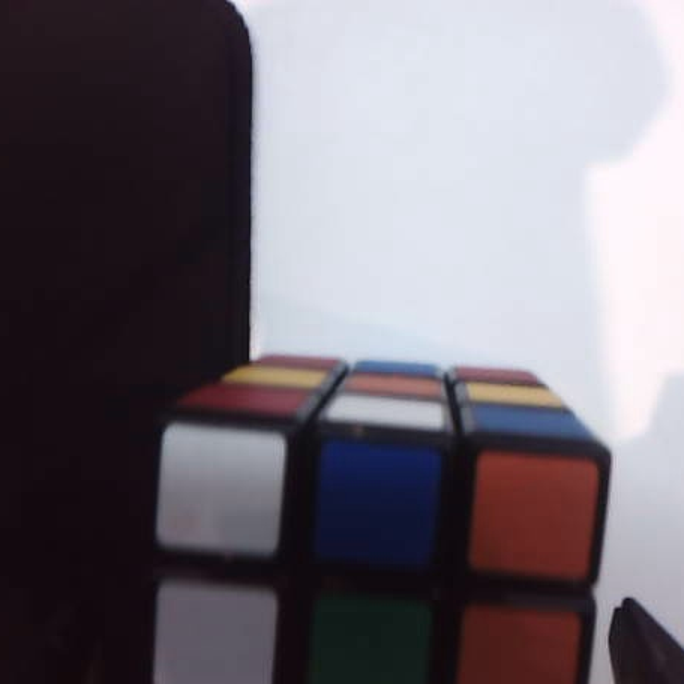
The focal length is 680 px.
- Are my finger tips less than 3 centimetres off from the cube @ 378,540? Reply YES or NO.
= YES
